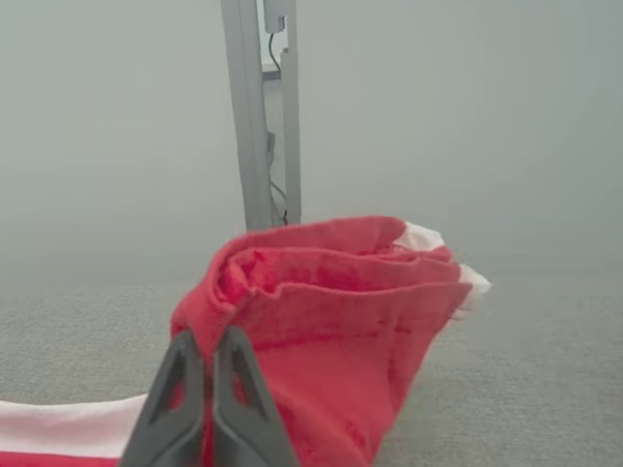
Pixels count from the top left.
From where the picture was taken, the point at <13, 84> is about 577 millimeters away.
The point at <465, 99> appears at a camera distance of 592 millimeters.
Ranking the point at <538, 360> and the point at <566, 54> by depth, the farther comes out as the point at <566, 54>.
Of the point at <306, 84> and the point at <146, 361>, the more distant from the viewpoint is the point at <306, 84>.
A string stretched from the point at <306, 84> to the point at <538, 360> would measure 405 millimeters.
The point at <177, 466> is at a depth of 67 millimeters.
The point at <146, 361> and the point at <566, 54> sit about 505 millimeters from each other.
